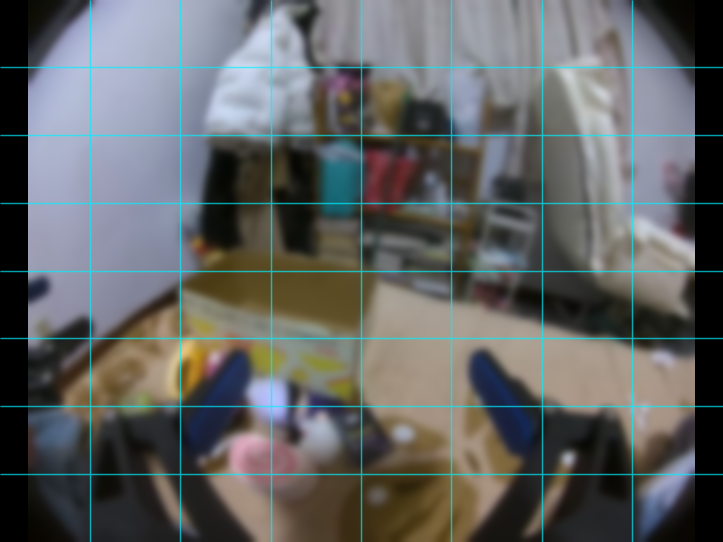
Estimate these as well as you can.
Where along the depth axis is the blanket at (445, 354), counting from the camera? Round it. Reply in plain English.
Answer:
From where the picture was taken, the blanket at (445, 354) is about 15in away.
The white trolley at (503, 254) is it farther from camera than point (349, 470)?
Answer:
Yes.
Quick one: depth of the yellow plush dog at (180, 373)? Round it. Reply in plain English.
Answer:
In this image, the depth of the yellow plush dog at (180, 373) is roughly 9in.
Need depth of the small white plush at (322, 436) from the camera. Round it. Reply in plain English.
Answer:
Along the camera's viewing axis, the small white plush at (322, 436) is 8in out.
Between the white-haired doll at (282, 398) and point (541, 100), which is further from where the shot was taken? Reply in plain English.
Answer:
Between point (541, 100) and the white-haired doll at (282, 398), the one lying at greater depth is point (541, 100).
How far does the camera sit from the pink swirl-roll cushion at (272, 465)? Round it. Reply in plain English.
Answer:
The pink swirl-roll cushion at (272, 465) has a depth from the camera of 7in.
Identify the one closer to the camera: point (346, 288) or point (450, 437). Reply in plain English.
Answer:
Between point (450, 437) and point (346, 288), the nearer to the camera turns out to be point (450, 437).
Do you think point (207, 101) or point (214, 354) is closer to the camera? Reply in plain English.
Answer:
Depth-wise, of point (207, 101) and point (214, 354), the nearer is point (214, 354).
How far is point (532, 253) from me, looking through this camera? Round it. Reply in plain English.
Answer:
Measured from the camera, point (532, 253) is 46in away.
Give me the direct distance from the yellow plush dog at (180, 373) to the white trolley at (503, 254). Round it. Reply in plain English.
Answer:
The distance separating the yellow plush dog at (180, 373) and the white trolley at (503, 254) is roughly 42in.
